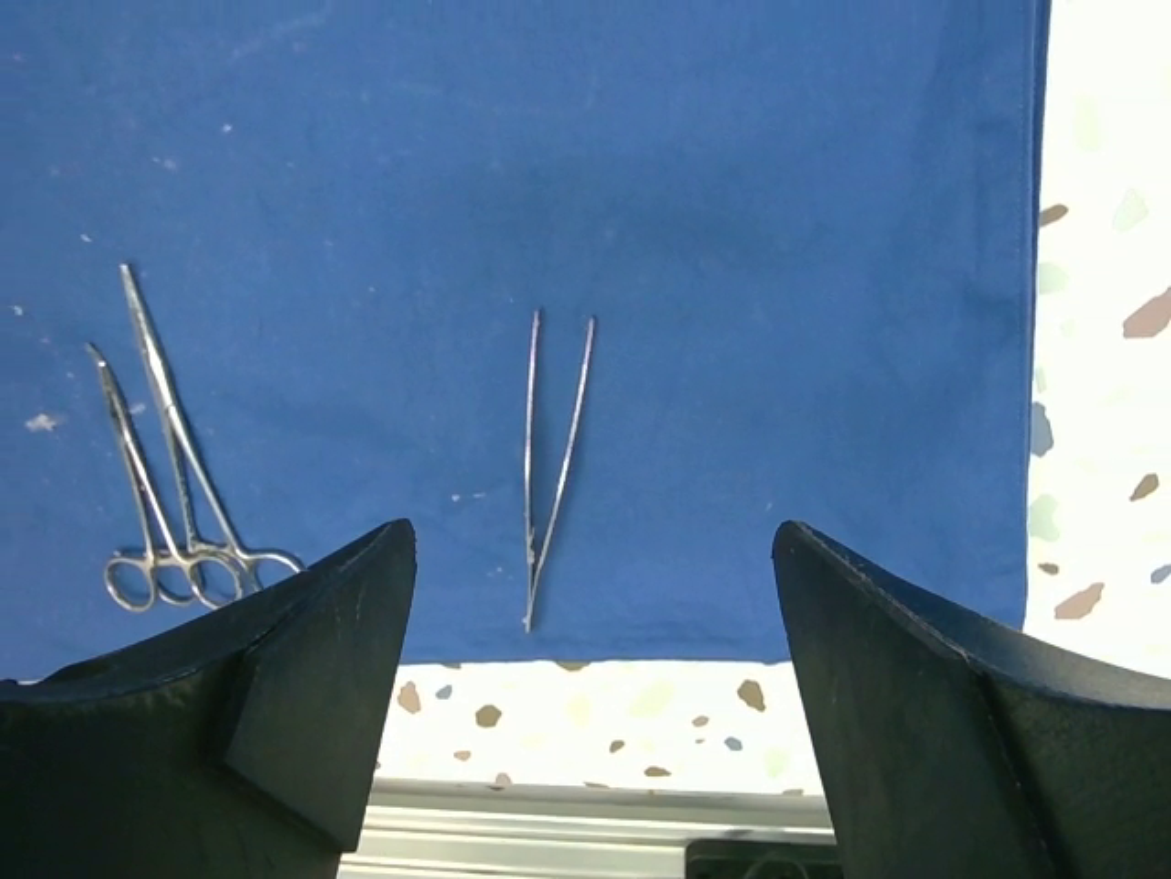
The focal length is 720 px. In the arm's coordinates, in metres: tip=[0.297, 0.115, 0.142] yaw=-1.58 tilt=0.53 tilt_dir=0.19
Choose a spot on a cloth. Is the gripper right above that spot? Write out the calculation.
Cloth: at (782, 191)
Spot straight below the gripper: (635, 379)
Offset right in the picture ≈ 0.047 m
Offset up in the picture ≈ 0.066 m
Picture right, in the arm's axes = (cos(yaw), sin(yaw)) = (cos(-1.58), sin(-1.58)) = (-0.009, -1.000)
Picture up, in the arm's axes = (-sin(yaw), cos(yaw)) = (1.000, -0.009)
Move = offset right × picture right + offset up × picture up = 0.047 × (-0.009, -1.000) + 0.066 × (1.000, -0.009) = (0.066, -0.048) m
New position = tip + move = (0.297, 0.115) + (0.066, -0.048) = (0.363, 0.067) m
Length of the move = √(0.066² + (-0.048)²) = 0.082 m
Lined up (within 0.02 m)? 0.082 ≥ 0.02, so no
